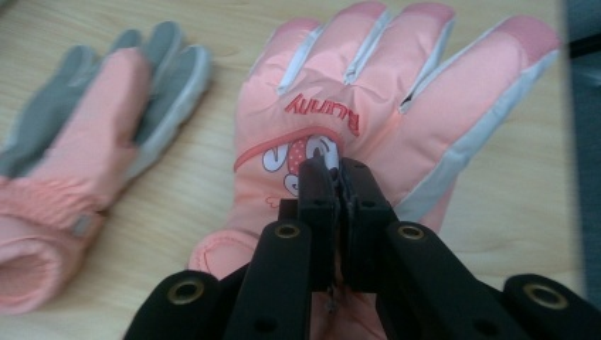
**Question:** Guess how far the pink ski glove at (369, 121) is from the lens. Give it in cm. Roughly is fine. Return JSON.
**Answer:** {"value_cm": 14}

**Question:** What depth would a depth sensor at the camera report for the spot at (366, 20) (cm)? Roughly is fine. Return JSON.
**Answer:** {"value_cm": 17}

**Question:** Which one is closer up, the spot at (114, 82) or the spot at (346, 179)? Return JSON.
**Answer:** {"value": "spot at (346, 179)"}

